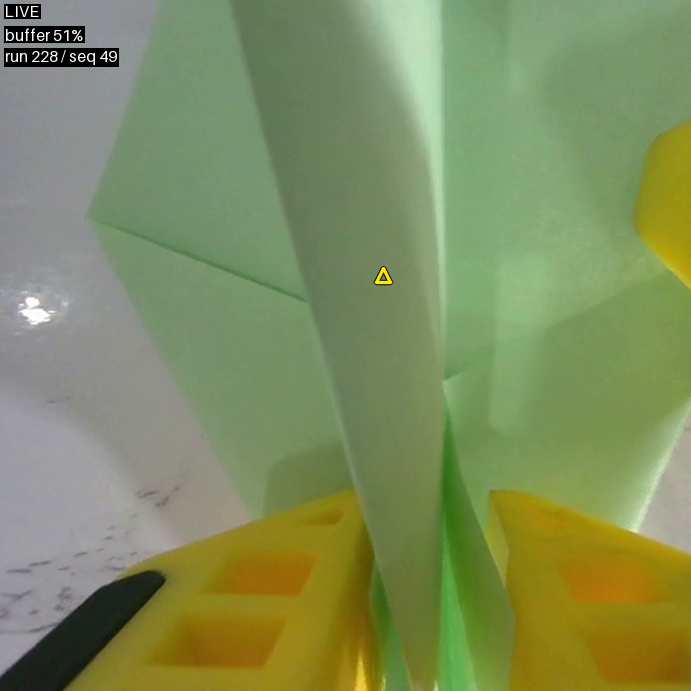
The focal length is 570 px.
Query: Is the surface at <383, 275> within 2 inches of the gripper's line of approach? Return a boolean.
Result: True
